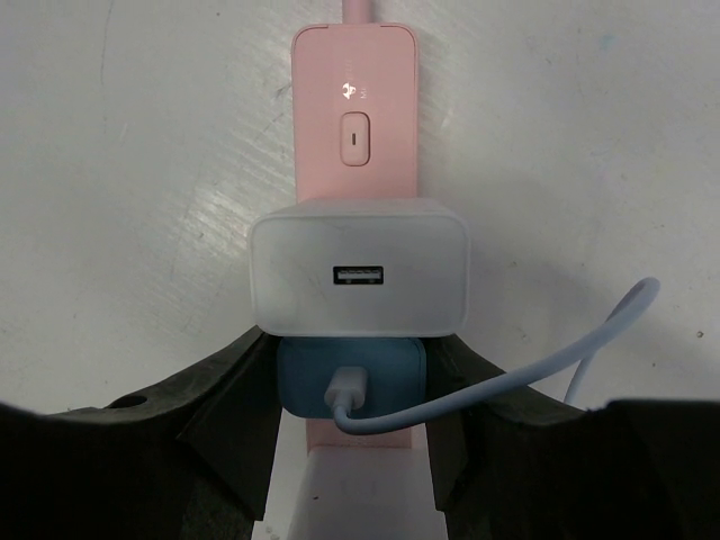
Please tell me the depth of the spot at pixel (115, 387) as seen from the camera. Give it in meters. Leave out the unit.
0.211
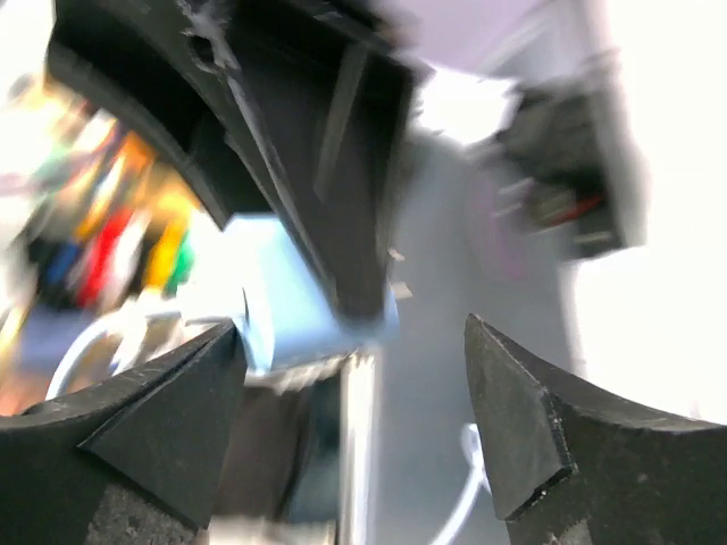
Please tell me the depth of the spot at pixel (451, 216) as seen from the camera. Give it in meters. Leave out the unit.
0.696
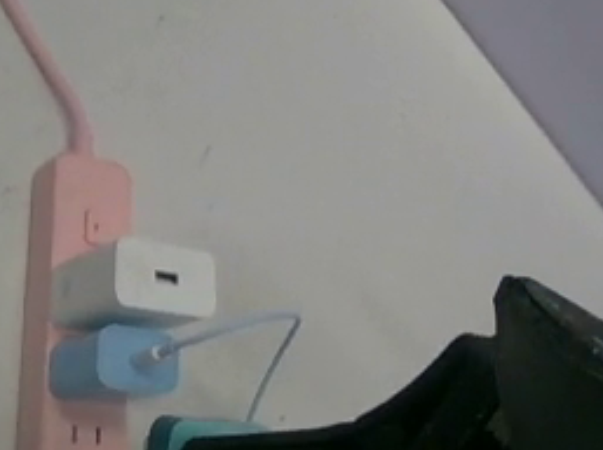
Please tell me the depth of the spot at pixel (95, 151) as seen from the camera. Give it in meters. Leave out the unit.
0.497
